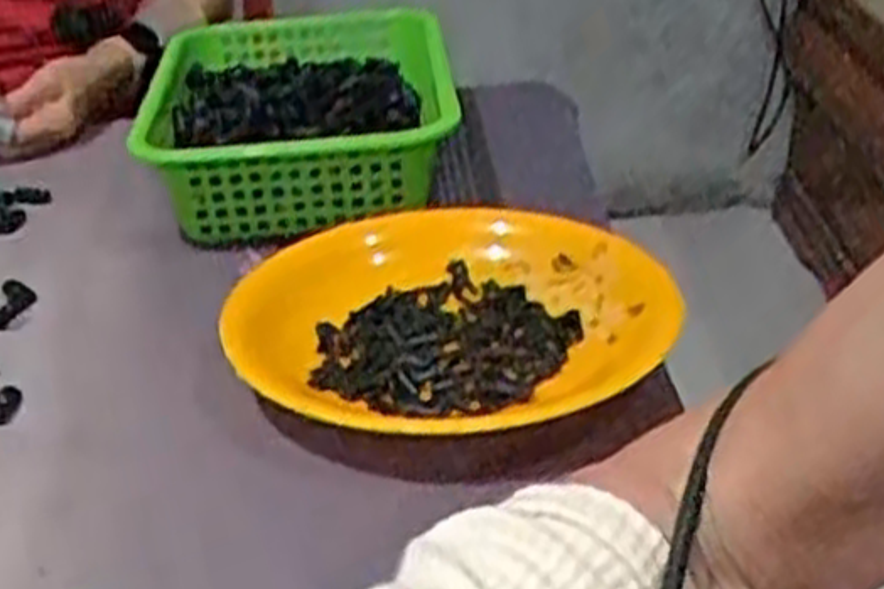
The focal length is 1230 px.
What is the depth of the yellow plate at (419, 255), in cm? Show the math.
Opposite edges: (218, 321), (684, 321)
True span ~ 26.1 cm
Span in the image = 684 - 218 = 466 px
Depth = focal length * true span / span in the image = 1230 * 26.1 / 466 = 68.9 cm
